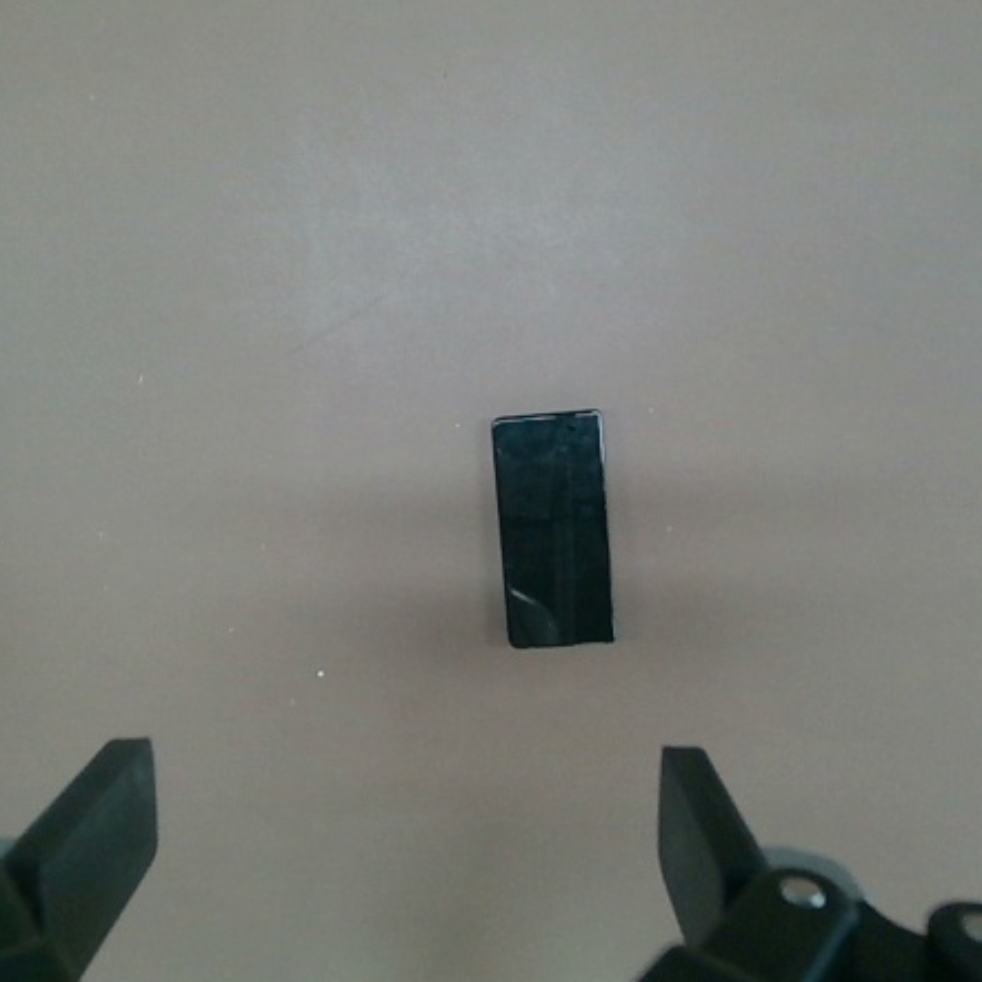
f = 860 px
(1) How far past the fingertips, in the pointing direction, is the phone at pixel (x=547, y=454)?
A. 9in B. 16in
Solution: B.
(2) Compared with the jaws, is the phone at pixel (x=547, y=454) on the left or the right?
A. right B. left
Solution: A.
